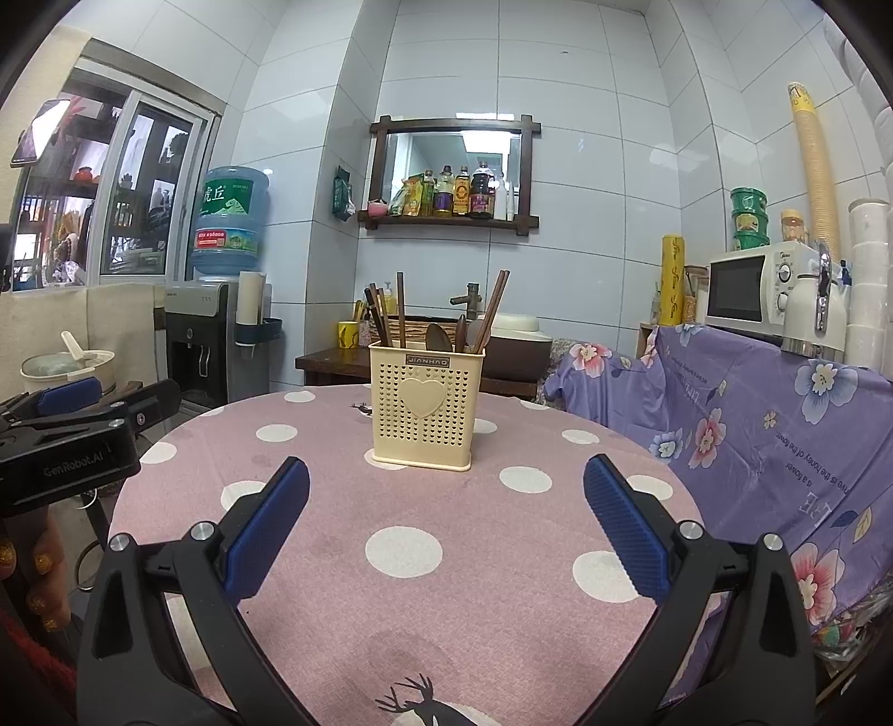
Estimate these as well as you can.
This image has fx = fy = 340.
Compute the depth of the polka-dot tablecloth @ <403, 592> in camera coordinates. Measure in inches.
8.7 in
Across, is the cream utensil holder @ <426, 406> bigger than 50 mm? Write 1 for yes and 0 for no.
1
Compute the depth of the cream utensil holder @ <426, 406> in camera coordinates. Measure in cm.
41.9 cm
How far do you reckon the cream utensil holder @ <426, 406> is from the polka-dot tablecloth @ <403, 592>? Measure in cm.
23.4 cm
